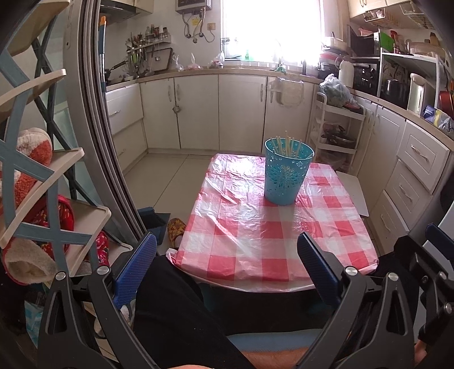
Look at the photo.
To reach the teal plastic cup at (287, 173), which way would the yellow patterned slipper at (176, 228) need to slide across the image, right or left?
right

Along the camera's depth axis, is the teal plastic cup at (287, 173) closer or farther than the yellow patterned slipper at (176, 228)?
closer

